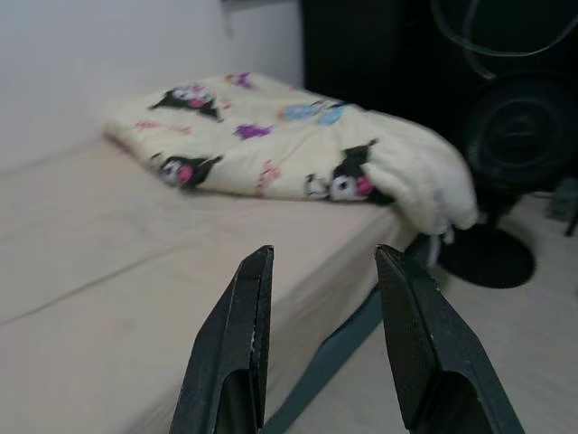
Measured from the camera, point (330, 172) is 783 millimeters away.
The scene depth at point (257, 178) is 800 millimeters.
The z-distance from the camera to point (542, 78) is 942 millimeters.
